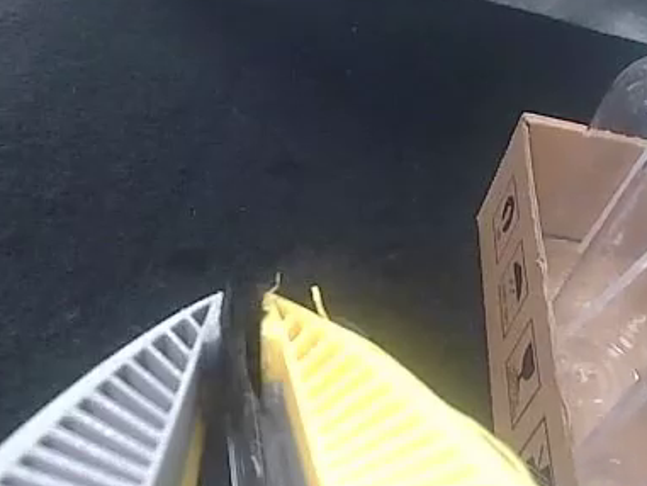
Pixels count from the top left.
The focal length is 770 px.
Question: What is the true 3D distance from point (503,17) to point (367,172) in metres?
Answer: 0.170

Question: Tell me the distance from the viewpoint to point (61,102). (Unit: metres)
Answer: 0.308

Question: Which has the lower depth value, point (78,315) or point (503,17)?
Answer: point (78,315)

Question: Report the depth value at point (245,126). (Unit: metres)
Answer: 0.323

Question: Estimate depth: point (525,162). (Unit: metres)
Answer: 0.270

